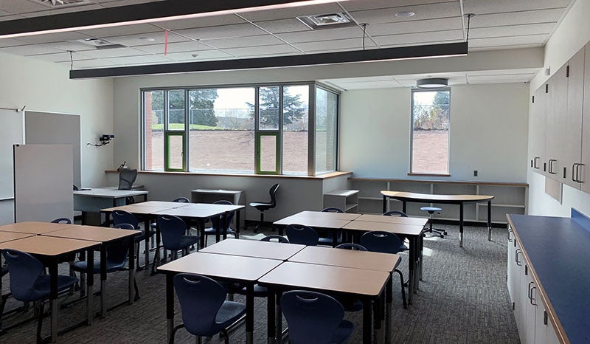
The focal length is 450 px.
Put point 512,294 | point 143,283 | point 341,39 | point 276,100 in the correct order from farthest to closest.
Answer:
1. point 276,100
2. point 341,39
3. point 143,283
4. point 512,294

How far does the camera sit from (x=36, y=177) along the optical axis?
6688 millimetres

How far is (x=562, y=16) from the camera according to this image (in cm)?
538

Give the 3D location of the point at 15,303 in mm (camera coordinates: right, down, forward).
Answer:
(-2866, 1344, 4625)

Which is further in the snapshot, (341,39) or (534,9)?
(341,39)

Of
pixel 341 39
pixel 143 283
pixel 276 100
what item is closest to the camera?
pixel 143 283

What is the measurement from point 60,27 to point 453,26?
466cm

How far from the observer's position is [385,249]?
14.9ft

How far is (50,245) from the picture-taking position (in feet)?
13.1

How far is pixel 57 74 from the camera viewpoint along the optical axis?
28.5 ft

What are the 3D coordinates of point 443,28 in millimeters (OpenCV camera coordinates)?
(1980, -1911, 6000)

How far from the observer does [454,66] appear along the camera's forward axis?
302 inches

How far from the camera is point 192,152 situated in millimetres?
9914

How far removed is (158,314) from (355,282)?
2.33 meters

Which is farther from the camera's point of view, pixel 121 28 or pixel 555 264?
pixel 121 28

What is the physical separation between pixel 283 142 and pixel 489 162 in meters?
4.21

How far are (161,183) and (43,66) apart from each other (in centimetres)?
318

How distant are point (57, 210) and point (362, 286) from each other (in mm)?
5770

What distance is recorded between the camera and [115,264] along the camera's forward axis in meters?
4.52

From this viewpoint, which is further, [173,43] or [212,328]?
[173,43]

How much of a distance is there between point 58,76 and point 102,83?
4.12 ft

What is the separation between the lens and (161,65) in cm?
679

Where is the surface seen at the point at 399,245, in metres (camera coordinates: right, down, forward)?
(1.04, 0.73, 4.50)
